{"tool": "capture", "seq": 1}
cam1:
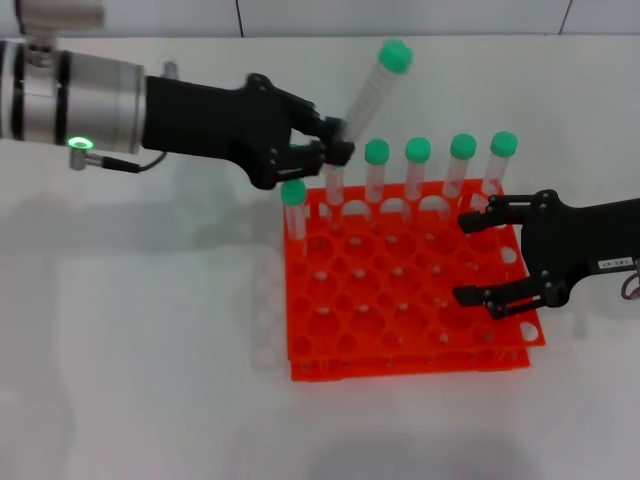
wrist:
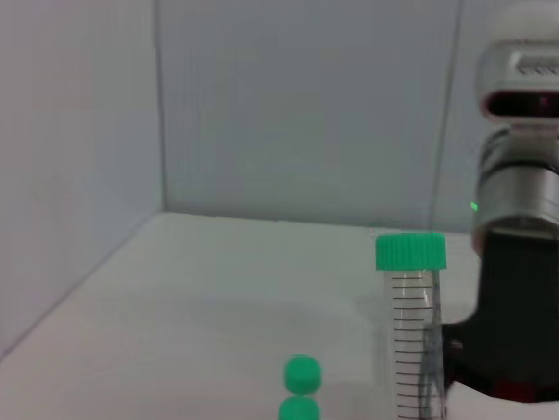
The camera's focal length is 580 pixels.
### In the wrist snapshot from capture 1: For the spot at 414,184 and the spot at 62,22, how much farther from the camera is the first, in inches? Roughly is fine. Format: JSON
{"value_in": 10}

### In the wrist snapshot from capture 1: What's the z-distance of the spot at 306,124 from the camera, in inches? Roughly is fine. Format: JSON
{"value_in": 32}

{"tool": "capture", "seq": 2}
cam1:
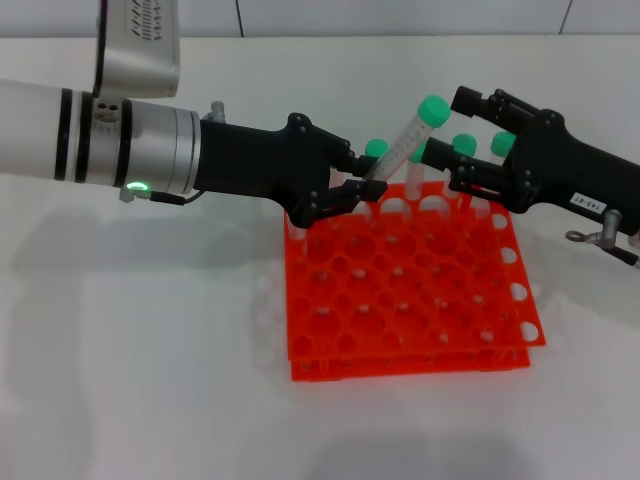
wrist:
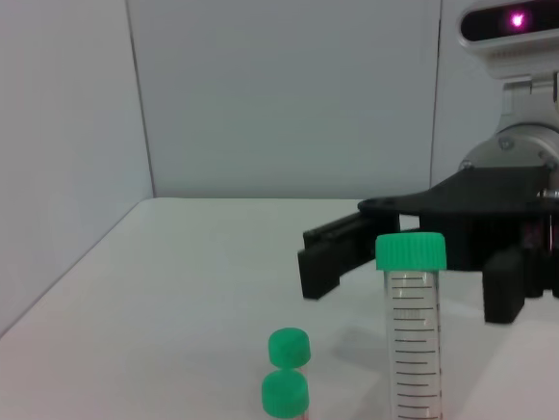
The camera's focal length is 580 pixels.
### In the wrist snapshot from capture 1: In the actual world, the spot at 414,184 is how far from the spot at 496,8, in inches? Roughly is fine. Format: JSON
{"value_in": 10}

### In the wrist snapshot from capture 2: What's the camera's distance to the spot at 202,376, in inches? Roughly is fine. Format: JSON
{"value_in": 18}

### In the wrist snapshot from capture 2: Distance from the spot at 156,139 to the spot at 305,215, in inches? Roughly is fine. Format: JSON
{"value_in": 10}

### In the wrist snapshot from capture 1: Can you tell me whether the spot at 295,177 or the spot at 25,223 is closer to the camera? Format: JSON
{"value": "spot at 25,223"}

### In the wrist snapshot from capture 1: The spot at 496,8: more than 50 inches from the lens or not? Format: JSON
{"value": false}

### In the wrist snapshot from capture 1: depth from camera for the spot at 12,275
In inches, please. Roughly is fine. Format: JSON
{"value_in": 21}

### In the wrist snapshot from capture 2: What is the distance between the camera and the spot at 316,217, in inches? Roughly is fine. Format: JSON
{"value_in": 29}

